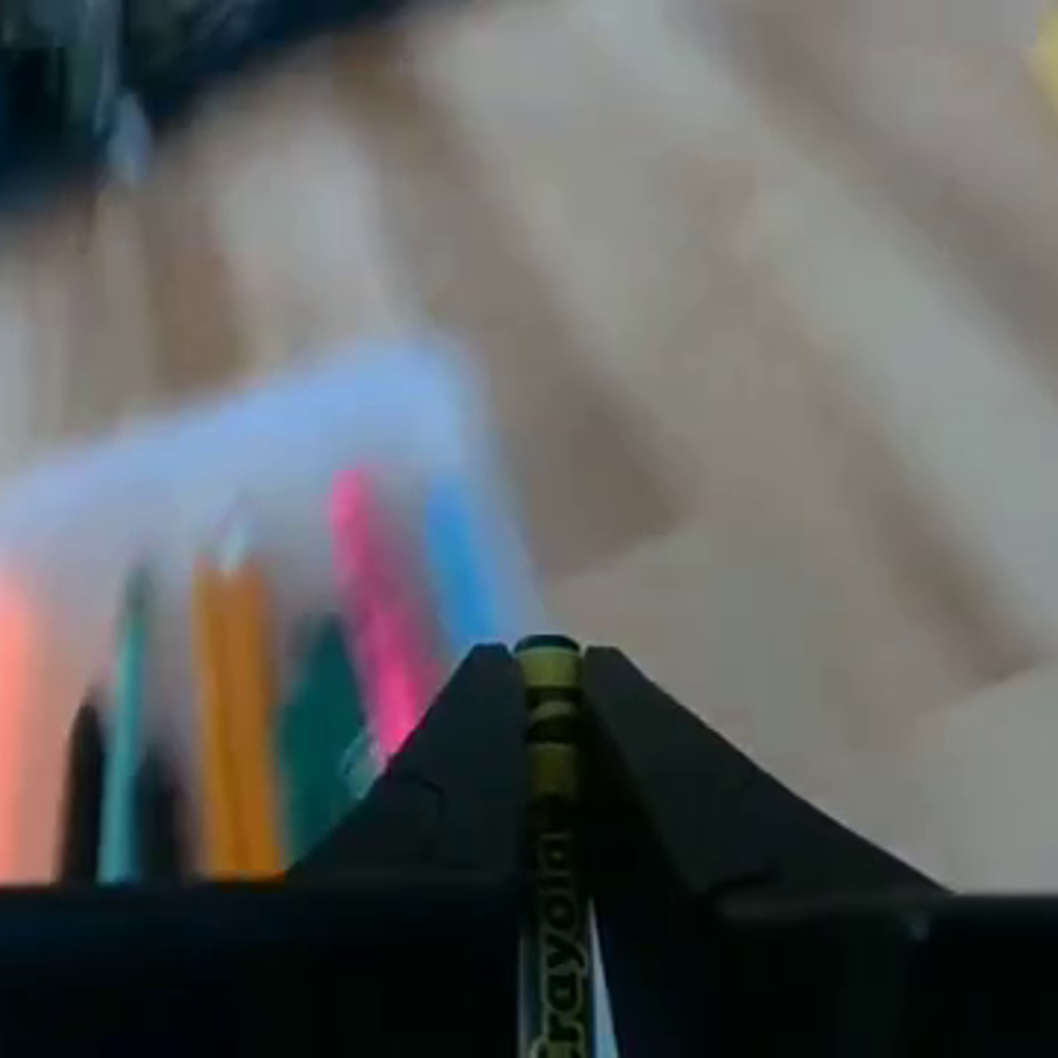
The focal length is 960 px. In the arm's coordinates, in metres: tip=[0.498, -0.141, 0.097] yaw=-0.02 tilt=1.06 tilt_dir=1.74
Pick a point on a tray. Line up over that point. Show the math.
Tray: pixel (268, 677)
Where the gripper would land: (686, 919)
Offset right in the image ≈ -0.090 m
Offset up in the image ≈ 0.062 m
Image right, in the arm's axes = (cos(yaw), sin(yaw)) = (cos(-0.02), sin(-0.02)) = (1.000, -0.020)
Image up, in the arm's axes = (-sin(yaw), cos(yaw)) = (0.020, 1.000)
Move = offset right · image right + offset up · image up = -0.090 · (1.000, -0.020) + 0.062 · (0.020, 1.000) = (-0.089, 0.064) m
Goal = tip + move = (0.498, -0.141) + (-0.089, 0.064) = (0.409, -0.077) m
Distance to move = √((-0.089)² + 0.064²) = 0.110 m
Lined up before moving (within 0.02 m)? 0.110 ≥ 0.02, so no
